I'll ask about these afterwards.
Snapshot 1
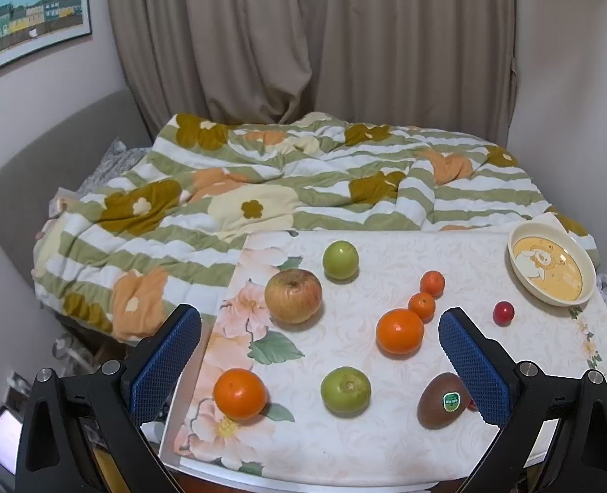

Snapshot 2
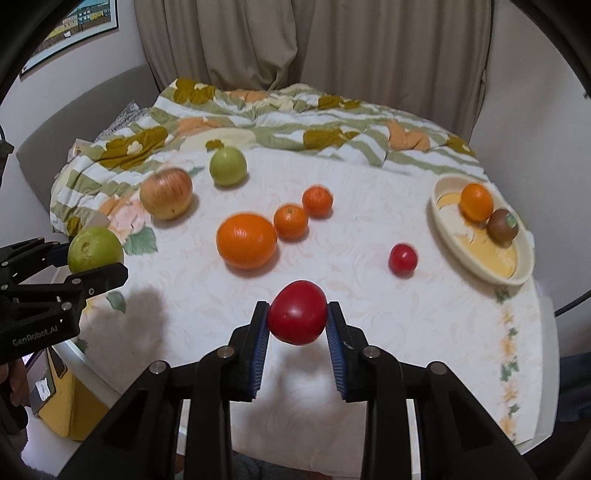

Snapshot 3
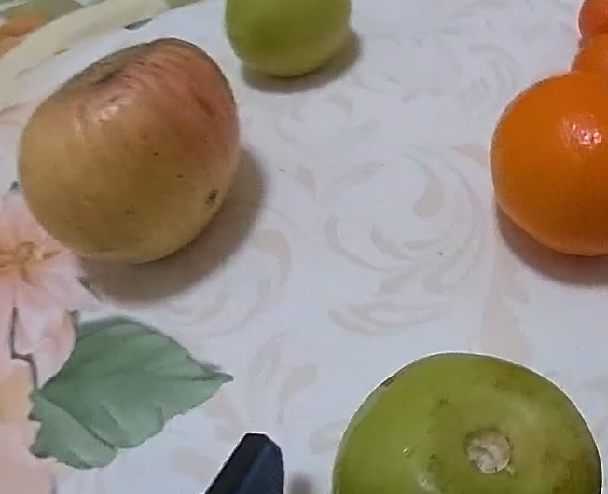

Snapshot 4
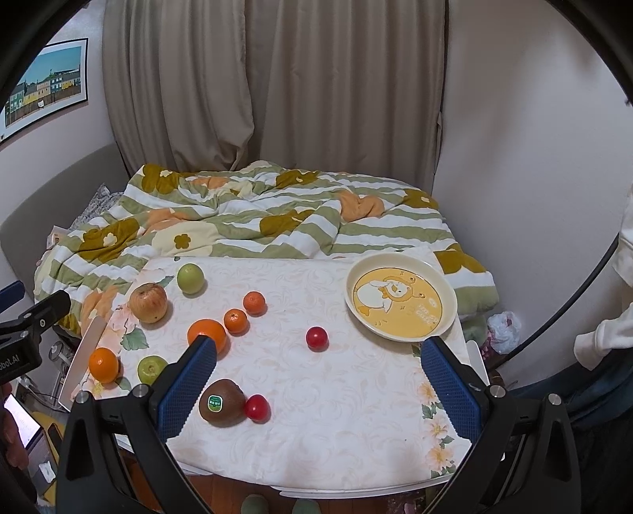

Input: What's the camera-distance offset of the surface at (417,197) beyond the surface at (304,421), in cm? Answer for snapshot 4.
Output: Approximately 85.7 centimetres.
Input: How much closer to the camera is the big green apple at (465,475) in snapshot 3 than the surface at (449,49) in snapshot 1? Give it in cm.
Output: 93.0 centimetres.
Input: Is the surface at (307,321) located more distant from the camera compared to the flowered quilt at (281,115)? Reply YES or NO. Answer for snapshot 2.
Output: NO.
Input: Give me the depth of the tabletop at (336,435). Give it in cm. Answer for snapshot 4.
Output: Approximately 24.6 centimetres.
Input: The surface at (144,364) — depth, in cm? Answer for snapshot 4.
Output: Approximately 25.2 centimetres.
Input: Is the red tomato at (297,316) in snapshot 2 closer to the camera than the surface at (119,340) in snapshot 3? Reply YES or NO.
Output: YES.
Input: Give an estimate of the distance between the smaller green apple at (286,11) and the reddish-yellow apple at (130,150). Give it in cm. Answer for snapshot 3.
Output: Approximately 9.3 centimetres.
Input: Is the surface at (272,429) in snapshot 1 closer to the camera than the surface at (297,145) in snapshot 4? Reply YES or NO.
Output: YES.
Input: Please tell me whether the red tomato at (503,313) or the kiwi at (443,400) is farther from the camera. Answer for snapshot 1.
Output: The red tomato.
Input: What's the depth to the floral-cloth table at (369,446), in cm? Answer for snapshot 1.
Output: Approximately 23.9 centimetres.
